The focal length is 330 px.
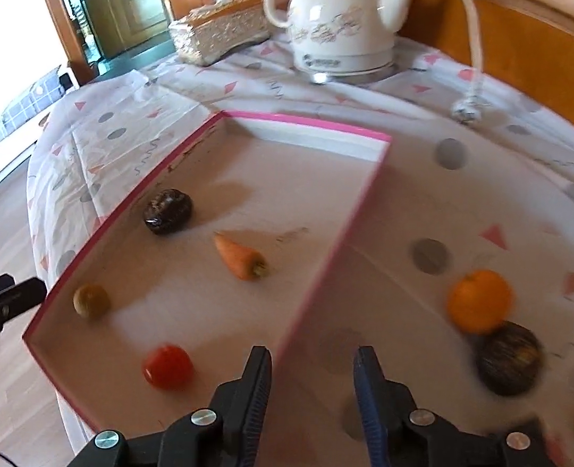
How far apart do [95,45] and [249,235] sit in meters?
4.549

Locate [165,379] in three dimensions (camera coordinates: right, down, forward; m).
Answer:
(-0.071, 0.081, 0.164)

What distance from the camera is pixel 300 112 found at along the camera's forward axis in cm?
34.6

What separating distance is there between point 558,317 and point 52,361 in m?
0.392

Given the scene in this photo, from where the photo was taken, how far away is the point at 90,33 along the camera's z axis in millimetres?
3043

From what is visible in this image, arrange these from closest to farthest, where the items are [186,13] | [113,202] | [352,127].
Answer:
[352,127]
[113,202]
[186,13]

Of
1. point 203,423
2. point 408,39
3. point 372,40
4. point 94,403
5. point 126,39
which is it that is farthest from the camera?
point 126,39

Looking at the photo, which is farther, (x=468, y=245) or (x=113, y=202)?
(x=113, y=202)

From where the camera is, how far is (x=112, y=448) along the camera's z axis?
59 millimetres

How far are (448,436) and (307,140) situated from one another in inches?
11.21

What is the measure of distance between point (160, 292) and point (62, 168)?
338mm

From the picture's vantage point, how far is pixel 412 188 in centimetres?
26.0

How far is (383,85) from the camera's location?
1.284ft

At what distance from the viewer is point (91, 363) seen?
7.74 inches

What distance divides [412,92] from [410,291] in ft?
0.957

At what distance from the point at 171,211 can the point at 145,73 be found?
540 mm

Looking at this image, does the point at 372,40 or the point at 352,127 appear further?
the point at 372,40

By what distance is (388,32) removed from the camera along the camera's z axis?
0.360m

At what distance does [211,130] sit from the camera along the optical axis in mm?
330

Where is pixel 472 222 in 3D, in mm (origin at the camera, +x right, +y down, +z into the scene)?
(148, -12, 233)

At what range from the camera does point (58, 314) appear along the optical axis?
0.707 feet

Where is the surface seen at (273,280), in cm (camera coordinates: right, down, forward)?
(-0.9, 3.2, 22.0)

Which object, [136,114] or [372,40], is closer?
[372,40]
